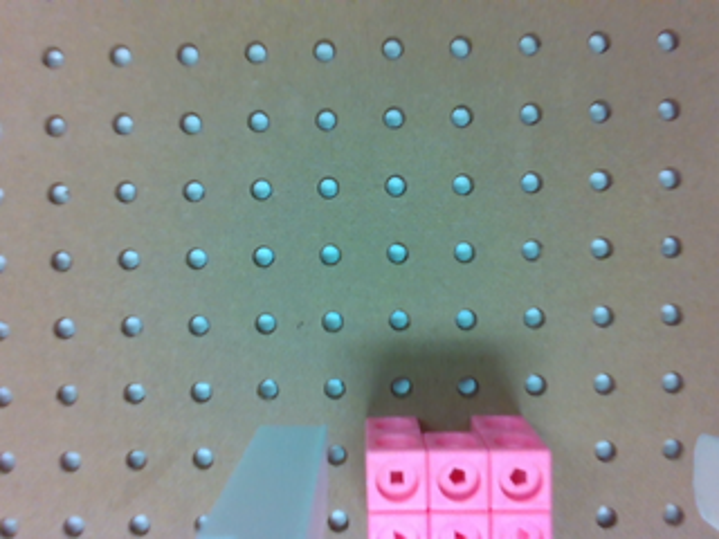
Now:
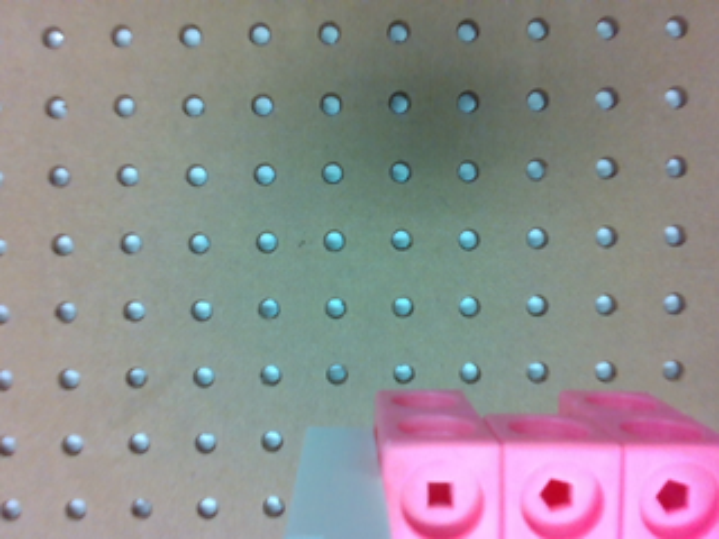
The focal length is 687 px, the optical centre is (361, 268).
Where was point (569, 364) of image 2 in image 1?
[567, 442]
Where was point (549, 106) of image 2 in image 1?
[543, 188]
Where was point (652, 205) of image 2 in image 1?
[648, 284]
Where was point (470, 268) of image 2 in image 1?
[468, 347]
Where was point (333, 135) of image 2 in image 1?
[331, 219]
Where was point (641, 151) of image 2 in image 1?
[636, 231]
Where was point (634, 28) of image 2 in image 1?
[627, 110]
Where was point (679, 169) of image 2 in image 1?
[674, 248]
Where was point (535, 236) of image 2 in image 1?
[532, 315]
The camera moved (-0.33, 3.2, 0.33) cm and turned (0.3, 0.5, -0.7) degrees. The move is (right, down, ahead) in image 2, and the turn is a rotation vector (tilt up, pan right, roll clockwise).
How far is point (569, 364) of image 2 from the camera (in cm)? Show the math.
Match in image 1: (567, 442)
Lens distortion: small
Without the rotation = (567, 442) rotated by (-0.3, -0.5, 0.7) degrees = (559, 448)
Shift in y = 448 − 364 = 84 px
Pixels from centre = 448 − 268 = 180 px
Depth = (focal length × move down − pixels from centre × move ahead) / shift = (687 × 3.2 − 180 × 0.33) / 84 = (2198.4 − 59.4) / 84 = 2139 / 84 = 25.5 cm
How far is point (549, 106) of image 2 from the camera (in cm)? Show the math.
Match in image 1: (543, 188)
Lens distortion: small
Without the rotation = (543, 188) rotated by (-0.3, -0.5, 0.7) degrees = (537, 194)
Shift in y = 194 − 106 = 88 px
Pixels from centre = 194 − 268 = -74 px
Depth = (focal length × move down − pixels from centre × move ahead) / shift = (687 × 3.2 − (-74) × 0.33) / 88 = (2198.4 − (-24.42)) / 88 = 2222.82 / 88 = 25.3 cm
